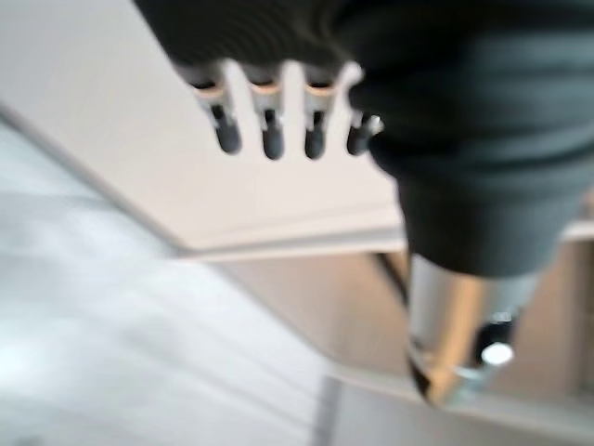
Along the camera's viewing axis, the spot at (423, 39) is 6 cm out.
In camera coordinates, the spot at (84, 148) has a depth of 62 cm.
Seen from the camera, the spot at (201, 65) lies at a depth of 9 cm.
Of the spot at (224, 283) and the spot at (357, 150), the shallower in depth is the spot at (357, 150).
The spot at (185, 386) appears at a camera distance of 84 cm.
